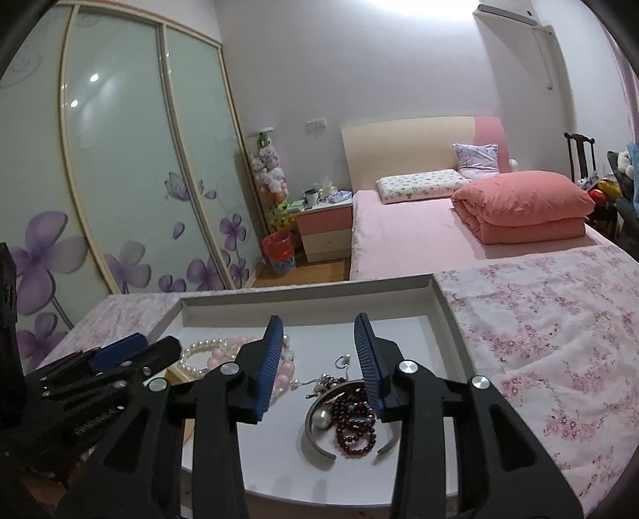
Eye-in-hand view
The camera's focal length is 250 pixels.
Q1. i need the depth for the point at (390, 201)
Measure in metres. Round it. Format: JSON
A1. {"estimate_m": 1.57}

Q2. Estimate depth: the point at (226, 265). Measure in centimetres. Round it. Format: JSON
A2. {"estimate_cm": 165}

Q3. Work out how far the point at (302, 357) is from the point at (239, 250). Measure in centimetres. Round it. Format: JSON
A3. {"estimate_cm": 174}

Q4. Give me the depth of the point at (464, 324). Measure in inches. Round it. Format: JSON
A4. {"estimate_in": 8}

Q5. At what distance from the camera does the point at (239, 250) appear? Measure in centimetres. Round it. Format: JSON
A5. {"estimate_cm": 185}

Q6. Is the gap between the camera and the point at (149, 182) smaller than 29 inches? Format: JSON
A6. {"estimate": false}

